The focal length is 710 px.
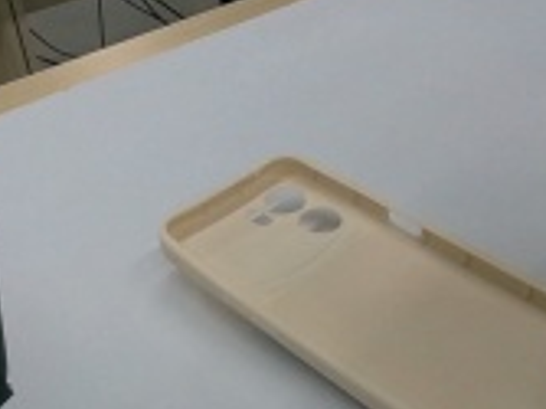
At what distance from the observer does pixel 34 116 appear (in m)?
0.429

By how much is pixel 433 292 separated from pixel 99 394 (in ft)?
0.429

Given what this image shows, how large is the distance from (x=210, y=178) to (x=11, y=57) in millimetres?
1263

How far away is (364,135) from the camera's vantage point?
1.267 feet

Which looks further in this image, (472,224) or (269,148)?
(269,148)

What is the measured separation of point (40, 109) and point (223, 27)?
0.627ft

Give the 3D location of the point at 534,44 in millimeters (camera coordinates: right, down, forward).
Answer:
(177, -109, 478)

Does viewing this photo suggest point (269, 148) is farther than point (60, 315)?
Yes

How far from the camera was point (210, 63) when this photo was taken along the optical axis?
0.480 m

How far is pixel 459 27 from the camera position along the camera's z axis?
20.01 inches

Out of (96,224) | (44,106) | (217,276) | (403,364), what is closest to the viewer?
(403,364)

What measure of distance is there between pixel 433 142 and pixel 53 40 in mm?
1324

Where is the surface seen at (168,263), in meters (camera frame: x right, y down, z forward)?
(-0.045, 0.025, 0.304)

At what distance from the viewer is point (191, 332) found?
0.268 metres

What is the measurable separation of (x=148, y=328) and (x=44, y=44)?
138.6 cm

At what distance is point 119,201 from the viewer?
0.347 m

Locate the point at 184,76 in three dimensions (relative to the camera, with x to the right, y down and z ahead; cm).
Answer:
(-5.8, -8.4, 46.5)

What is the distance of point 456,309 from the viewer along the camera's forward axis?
0.886 feet

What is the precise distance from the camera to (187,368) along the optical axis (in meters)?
0.253

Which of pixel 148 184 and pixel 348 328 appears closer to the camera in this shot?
pixel 348 328

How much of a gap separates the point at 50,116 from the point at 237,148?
0.413 ft

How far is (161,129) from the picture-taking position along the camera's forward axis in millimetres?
407

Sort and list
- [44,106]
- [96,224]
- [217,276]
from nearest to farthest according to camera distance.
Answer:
[217,276], [96,224], [44,106]
